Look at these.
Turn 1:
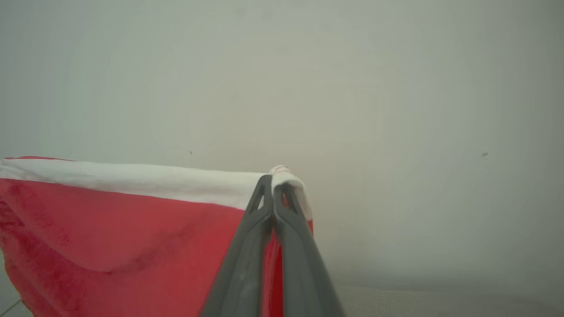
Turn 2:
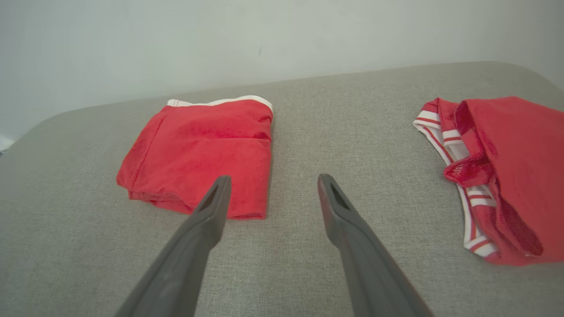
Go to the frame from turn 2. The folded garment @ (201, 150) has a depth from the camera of 9.4 inches.
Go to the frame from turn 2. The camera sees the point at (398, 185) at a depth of 8.5 inches.
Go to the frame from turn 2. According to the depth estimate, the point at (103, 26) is 19.9 inches from the camera.
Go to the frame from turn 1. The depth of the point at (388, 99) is 14.7 inches.
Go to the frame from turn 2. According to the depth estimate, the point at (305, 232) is 8.0 inches from the camera.
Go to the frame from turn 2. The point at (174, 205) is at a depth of 8.9 inches.
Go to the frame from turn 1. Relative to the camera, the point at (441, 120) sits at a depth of 14.3 inches.
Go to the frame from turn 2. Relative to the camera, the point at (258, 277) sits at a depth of 7.2 inches.
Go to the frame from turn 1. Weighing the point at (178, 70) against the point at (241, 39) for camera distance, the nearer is the point at (241, 39).
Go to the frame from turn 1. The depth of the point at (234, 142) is 18.8 inches.
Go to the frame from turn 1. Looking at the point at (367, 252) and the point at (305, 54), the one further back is the point at (367, 252).
